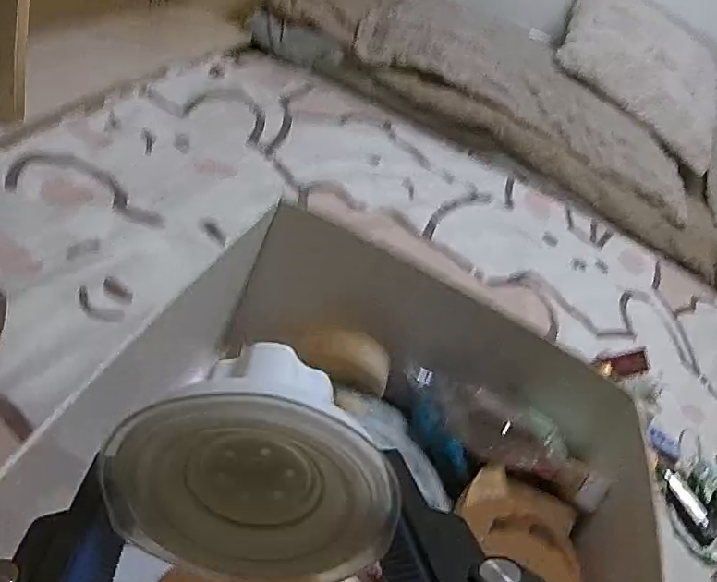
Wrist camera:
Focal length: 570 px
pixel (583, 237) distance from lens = 32 in
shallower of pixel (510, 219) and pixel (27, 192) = Pixel (27, 192)
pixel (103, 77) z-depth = 23 in
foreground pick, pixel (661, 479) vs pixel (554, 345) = Pixel (554, 345)
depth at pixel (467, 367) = 14 in
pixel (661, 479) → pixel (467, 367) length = 10 in
